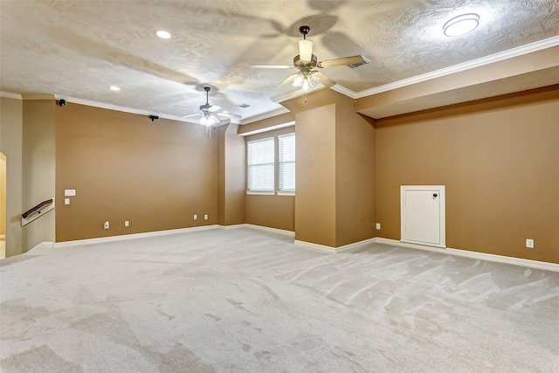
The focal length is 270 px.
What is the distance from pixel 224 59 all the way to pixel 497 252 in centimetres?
513

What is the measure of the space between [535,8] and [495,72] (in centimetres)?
110

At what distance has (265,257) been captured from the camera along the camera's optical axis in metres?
4.62

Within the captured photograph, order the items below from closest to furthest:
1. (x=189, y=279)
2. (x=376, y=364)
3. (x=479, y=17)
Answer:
(x=376, y=364), (x=479, y=17), (x=189, y=279)

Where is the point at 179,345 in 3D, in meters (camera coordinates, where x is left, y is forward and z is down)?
(0.77, 2.07, 1.22)

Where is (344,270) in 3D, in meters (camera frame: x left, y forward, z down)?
(-0.94, 3.87, 1.21)

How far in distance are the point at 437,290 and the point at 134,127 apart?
6674 mm

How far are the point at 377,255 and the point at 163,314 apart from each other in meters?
3.51

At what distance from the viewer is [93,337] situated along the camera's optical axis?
2178 millimetres

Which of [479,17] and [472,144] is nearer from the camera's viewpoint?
[479,17]

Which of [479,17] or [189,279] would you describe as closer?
[479,17]

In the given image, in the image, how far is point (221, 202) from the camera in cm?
767

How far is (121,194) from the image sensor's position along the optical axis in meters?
6.14

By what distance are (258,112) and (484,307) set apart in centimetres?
566

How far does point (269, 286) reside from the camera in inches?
129

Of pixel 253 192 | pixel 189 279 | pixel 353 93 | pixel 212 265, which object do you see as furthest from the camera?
pixel 253 192

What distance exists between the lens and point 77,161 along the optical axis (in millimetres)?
5594

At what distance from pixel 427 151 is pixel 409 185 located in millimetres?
722

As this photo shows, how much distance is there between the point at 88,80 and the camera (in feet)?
14.9

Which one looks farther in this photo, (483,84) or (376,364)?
(483,84)

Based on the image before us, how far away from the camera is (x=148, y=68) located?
407cm

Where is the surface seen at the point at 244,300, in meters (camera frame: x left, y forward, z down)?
(0.37, 2.89, 1.22)

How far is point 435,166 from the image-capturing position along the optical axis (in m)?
4.96
